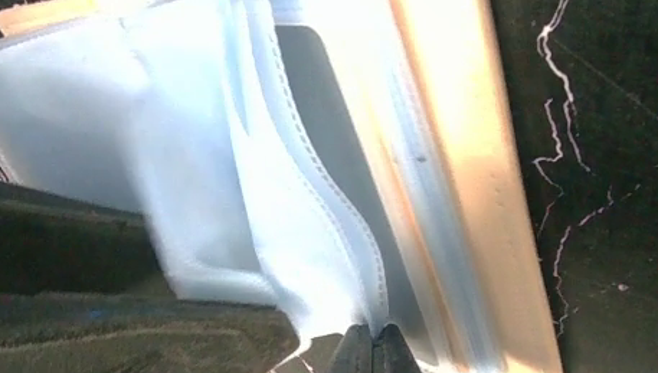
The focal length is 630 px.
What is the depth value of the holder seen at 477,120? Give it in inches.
4.1 inches.
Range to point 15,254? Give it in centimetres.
14.6 centimetres.
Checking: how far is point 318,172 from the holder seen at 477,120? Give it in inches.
1.2 inches.
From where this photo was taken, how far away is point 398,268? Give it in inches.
5.4 inches.
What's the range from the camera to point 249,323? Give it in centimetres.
13.9 centimetres.
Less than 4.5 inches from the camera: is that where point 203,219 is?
No.
